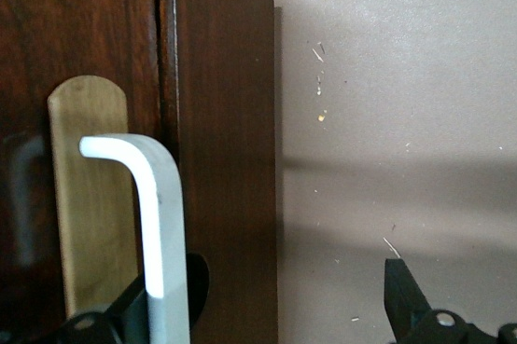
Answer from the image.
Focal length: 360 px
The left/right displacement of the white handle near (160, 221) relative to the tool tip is 3.5 centimeters to the left.
